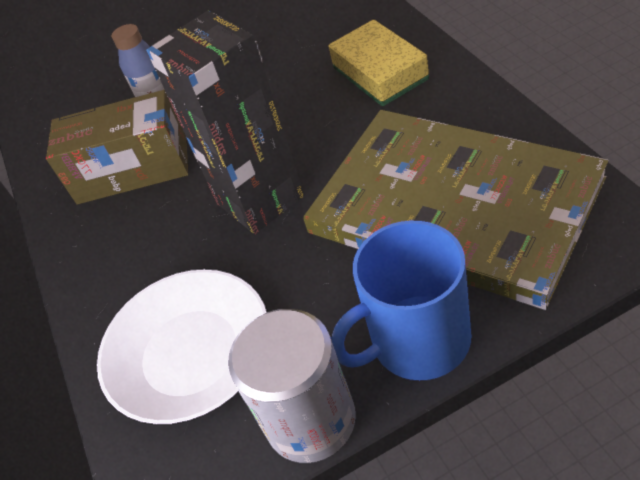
[INFO] distance camera to the mug at 410,279: 62 cm
[INFO] front-most of the can at 293,384, the spot at pixel 478,181: The can at 293,384
[INFO] dist the can at 293,384 to the mug at 410,279: 18 cm
[INFO] the box at 118,147 / the book at 468,194 distance: 37 cm
